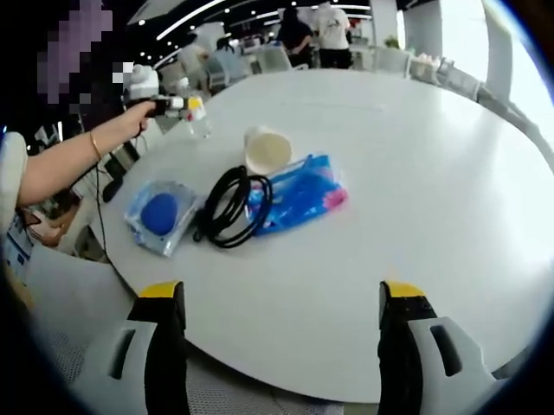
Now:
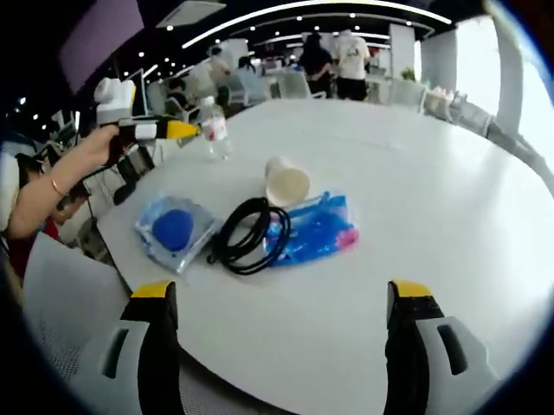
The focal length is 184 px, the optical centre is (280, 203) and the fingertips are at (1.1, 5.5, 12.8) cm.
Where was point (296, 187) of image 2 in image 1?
[276, 153]
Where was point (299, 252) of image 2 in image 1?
[284, 217]
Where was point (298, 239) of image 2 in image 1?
[282, 205]
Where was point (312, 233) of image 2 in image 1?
[297, 197]
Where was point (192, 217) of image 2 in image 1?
[176, 198]
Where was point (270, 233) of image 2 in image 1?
[251, 200]
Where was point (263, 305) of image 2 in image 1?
[251, 278]
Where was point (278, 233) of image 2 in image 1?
[260, 199]
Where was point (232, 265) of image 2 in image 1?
[217, 239]
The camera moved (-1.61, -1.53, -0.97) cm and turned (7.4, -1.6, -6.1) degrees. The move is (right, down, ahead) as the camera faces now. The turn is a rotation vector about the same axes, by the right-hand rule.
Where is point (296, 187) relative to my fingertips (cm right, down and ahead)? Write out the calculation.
In image 1: (276, 153)
Lens distortion: too large to triangulate
Estimated depth ≈ 28.9 cm
Right of the camera = (x − centre x) × depth ÷ focal length = (296 − 280) × 28.9 ÷ 184 = 2.5 cm
Down from the camera = (y − centre y) × depth ÷ focal length = (187 − 203) × 28.9 ÷ 184 = -2.5 cm
Offset = (right, down, depth) − fingertips = (2.5, -2.5, 28.9) − (1.1, 5.5, 12.8) = (1.4, -8.0, 16.1) cm
Between the fingers? no
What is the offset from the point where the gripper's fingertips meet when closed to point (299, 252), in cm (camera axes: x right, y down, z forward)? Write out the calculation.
In image 1: (284, 217)
Lens distortion: small
Corrected for the turn = (284, 217) rotated by (-7.4, 1.6, 6.1) degrees = (286, 242)
Parallax in x = 286 − 299 = -13 px
Pixels from centre = 286 − 280 = 6 px
Depth = (focal length × move right − pixels from centre × move ahead) ÷ parallax = (184 × (-1.61) − 6 × (-0.97)) ÷ (-13) = (-296.24 − (-5.82)) ÷ (-13) = -290.42 ÷ (-13) = 22.3 cm
Right of the camera = (x − centre x) × depth ÷ focal length = (299 − 280) × 22.3 ÷ 184 = 2.3 cm
Down from the camera = (y − centre y) × depth ÷ focal length = (252 − 203) × 22.3 ÷ 184 = 5.9 cm
Offset = (right, down, depth) − fingertips = (2.3, 5.9, 22.3) − (1.1, 5.5, 12.8) = (1.2, 0.4, 9.5) cm
Between the fingers? no
